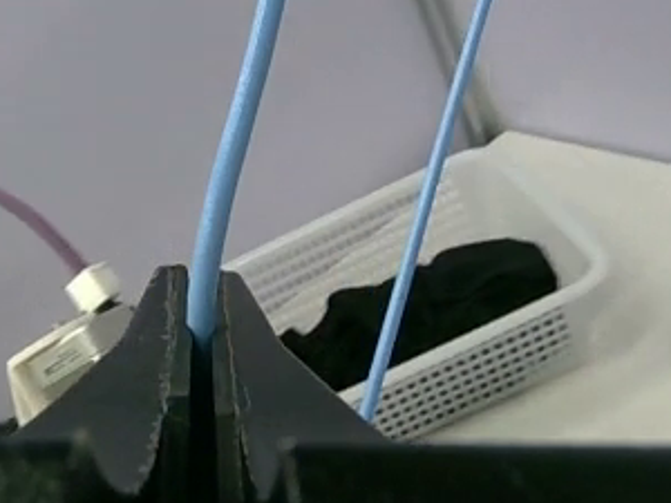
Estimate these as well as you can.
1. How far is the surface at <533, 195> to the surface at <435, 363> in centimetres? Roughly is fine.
about 21 centimetres
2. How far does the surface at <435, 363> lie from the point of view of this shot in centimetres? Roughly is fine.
about 68 centimetres
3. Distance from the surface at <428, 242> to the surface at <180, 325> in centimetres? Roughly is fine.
about 81 centimetres
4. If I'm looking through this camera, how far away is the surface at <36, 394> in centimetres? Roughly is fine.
about 37 centimetres
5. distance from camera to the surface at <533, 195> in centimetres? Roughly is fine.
about 80 centimetres
